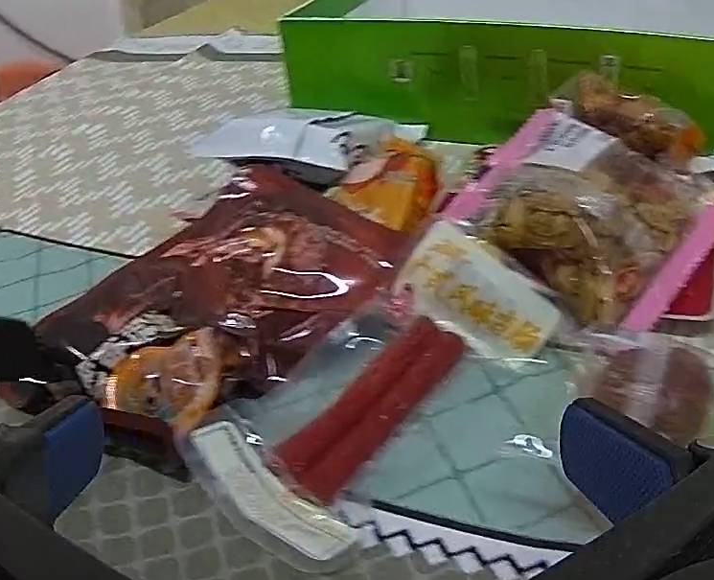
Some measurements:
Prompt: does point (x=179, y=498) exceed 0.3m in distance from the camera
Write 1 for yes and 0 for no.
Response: 0

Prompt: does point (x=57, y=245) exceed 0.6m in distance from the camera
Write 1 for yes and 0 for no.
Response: 0

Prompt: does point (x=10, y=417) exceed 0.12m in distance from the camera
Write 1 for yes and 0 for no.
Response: 1

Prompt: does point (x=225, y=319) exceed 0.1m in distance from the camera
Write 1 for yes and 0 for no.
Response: 1

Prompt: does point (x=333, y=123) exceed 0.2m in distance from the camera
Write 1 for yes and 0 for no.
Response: 1

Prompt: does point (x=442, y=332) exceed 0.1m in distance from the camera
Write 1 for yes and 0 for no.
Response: 1

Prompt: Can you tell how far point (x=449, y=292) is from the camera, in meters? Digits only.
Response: 0.242

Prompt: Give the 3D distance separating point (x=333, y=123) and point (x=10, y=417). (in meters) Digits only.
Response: 0.204

